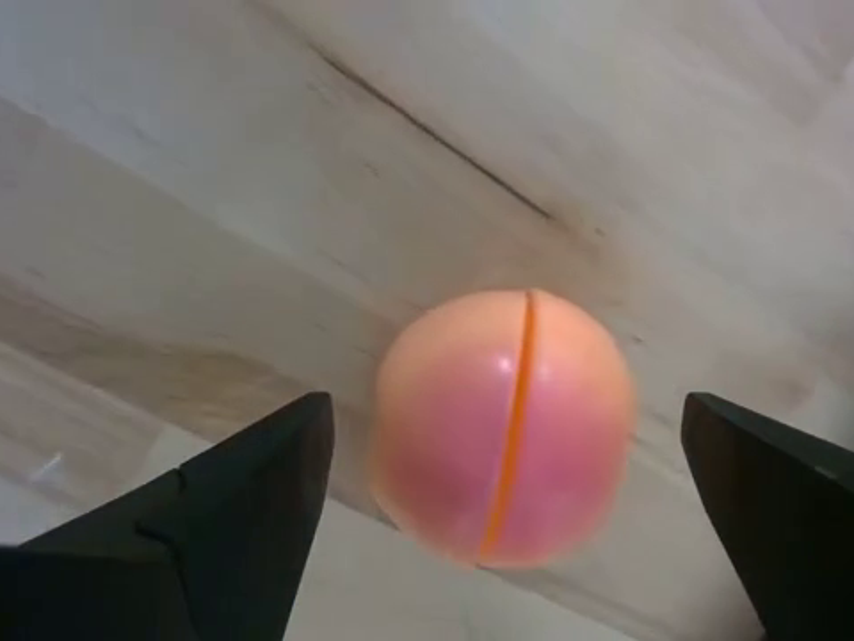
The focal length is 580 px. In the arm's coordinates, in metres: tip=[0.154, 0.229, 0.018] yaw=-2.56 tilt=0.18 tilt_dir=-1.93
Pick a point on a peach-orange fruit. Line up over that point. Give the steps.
Peach-orange fruit: pixel (504, 428)
Going straight down, the gripper lands at: (526, 415)
Error right in the picture ≈ -0.005 m
Error up in the picture ≈ 0.001 m
Picture right, in the arm's axes = (cos(yaw), sin(yaw)) = (cos(-2.56), sin(-2.56)) = (-0.836, -0.549)
Picture up, in the arm's axes = (-sin(yaw), cos(yaw)) = (0.549, -0.836)
Move = error right * picture right + error up * picture up = -0.005 * (-0.836, -0.549) + 0.001 * (0.549, -0.836) = (0.005, 0.002) m
New position = tip + move = (0.154, 0.229) + (0.005, 0.002) = (0.159, 0.231) m
Distance to move = sqrt(0.005^2 + 0.002^2) = 0.005 m
Lined up before moving (within 0.02 m)? 0.005 < 0.02, so yes
